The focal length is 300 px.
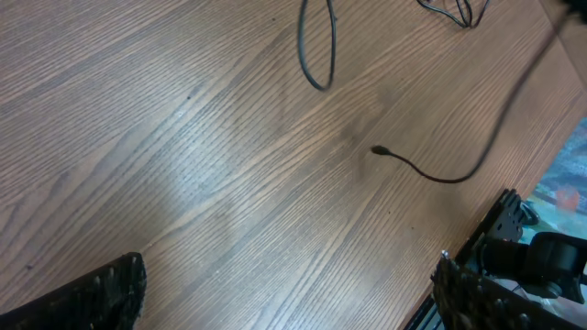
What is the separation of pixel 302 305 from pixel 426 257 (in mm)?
237

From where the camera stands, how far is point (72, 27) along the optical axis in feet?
1.126

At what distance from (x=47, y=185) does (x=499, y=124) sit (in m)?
0.754

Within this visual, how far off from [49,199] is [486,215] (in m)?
0.685

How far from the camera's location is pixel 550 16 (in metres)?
0.704

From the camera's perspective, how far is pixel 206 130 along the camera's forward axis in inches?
15.35

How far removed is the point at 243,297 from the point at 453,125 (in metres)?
0.473

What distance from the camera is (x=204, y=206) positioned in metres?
0.382

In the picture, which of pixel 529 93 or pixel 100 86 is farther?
pixel 529 93

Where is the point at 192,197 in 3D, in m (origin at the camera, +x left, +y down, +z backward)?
(0.130, 0.041, -0.377)

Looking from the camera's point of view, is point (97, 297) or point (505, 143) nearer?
point (97, 297)

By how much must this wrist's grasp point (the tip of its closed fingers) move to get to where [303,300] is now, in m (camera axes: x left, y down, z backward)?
(-0.013, 0.157, -0.326)

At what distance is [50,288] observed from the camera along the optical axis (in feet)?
1.038

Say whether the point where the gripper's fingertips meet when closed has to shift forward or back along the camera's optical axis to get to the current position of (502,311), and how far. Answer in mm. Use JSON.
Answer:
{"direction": "back", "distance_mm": 29}

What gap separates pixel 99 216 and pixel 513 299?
0.385 meters

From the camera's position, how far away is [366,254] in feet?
1.524

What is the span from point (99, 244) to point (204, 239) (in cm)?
11.6

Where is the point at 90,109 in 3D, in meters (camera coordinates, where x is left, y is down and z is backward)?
(0.237, -0.065, -0.343)

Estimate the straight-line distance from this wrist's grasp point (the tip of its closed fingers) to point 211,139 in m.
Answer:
0.322

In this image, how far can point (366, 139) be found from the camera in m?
0.481

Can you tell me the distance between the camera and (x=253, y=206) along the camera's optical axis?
0.405 meters

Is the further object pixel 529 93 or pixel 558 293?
pixel 529 93

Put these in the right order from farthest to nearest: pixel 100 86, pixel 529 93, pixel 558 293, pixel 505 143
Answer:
1. pixel 529 93
2. pixel 505 143
3. pixel 558 293
4. pixel 100 86

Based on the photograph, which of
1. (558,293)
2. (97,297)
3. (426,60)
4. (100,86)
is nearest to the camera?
(97,297)

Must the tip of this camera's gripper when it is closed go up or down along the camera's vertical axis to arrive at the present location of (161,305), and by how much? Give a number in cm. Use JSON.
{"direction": "down", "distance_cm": 13.4}

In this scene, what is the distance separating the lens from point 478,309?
0.074 meters

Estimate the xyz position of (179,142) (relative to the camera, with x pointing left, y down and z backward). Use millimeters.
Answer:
(146, -29, -376)
